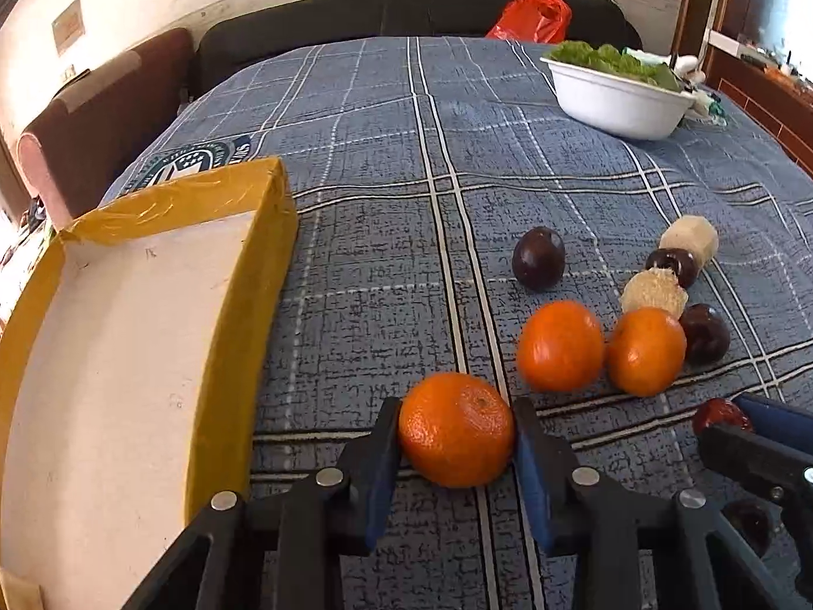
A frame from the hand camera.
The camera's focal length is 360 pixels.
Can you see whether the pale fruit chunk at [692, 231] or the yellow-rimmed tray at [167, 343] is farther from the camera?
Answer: the pale fruit chunk
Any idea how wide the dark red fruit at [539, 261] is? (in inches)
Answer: 1.0 in
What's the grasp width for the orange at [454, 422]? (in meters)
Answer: 0.035 m
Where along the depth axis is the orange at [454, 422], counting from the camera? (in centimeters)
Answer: 10.0 cm
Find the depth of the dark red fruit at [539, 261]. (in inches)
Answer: 6.2 in
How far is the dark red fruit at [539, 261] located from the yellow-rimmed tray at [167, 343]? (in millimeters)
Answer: 191 mm
